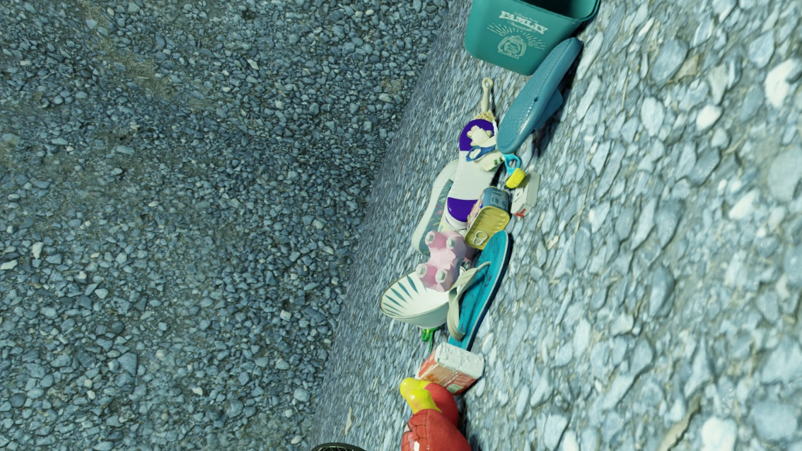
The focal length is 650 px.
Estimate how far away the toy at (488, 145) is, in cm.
120.2
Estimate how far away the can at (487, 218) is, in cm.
112.0
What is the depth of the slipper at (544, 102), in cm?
102.2
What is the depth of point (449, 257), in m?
1.133
